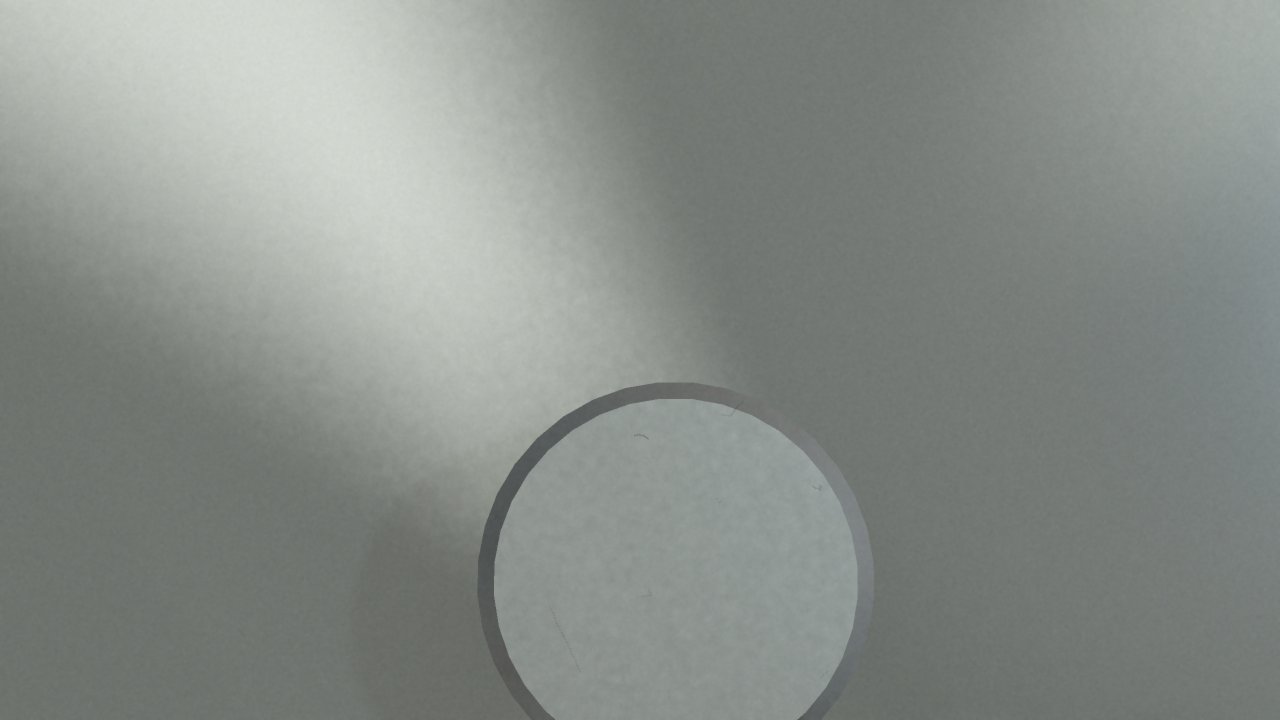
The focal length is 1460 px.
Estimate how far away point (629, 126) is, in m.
0.358
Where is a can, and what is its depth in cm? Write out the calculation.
Position in the image: (675, 564)
Opposite edges: (480, 551), (870, 551)
Size in pixels = 870 - 480 = 390 px
Physical size ~ 8.3 cm
Depth = focal length * physical size / size in pixels = 1460 * 8.3 / 390 = 31.1 cm
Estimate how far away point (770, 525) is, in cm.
31.0
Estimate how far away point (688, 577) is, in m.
0.309
